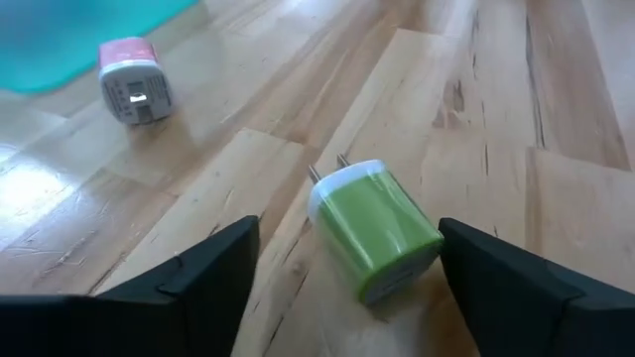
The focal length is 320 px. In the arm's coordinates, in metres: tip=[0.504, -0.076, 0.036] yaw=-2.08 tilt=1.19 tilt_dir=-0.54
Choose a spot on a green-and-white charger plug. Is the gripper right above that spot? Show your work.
Green-and-white charger plug: at (376, 241)
Going straight down, the gripper lands at: (348, 237)
Gap right in the image ≈ 0.004 m
Gap up in the image ≈ -0.014 m
Image right, in the arm's axes = (cos(yaw), sin(yaw)) = (cos(-2.08), sin(-2.08)) = (-0.487, -0.873)
Image up, in the arm's axes = (-sin(yaw), cos(yaw)) = (0.873, -0.487)
Move = gap right × image right + gap up × image up = 0.004 × (-0.487, -0.873) + (-0.014) × (0.873, -0.487) = (-0.014, 0.003) m
Target = tip + move = (0.504, -0.076) + (-0.014, 0.003) = (0.490, -0.073) m
Length of the move = √((-0.014)² + 0.003²) = 0.014 m
Lined up (within 0.02 m)? 0.014 < 0.02, so yes
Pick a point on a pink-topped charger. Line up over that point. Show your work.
Pink-topped charger: at (134, 81)
Going straight down, the gripper lands at: (348, 237)
Gap right in the image ≈ -0.098 m
Gap up in the image ≈ 0.073 m
Image right, in the arm's axes = (cos(yaw), sin(yaw)) = (cos(-2.08), sin(-2.08)) = (-0.487, -0.873)
Image up, in the arm's axes = (-sin(yaw), cos(yaw)) = (0.873, -0.487)
Move = gap right × image right + gap up × image up = -0.098 × (-0.487, -0.873) + 0.073 × (0.873, -0.487) = (0.111, 0.050) m
Target = tip + move = (0.504, -0.076) + (0.111, 0.050) = (0.615, -0.026) m
Length of the move = √(0.111² + 0.050²) = 0.122 m
Lined up before the move (within 0.02 m)? 0.122 ≥ 0.02, so no
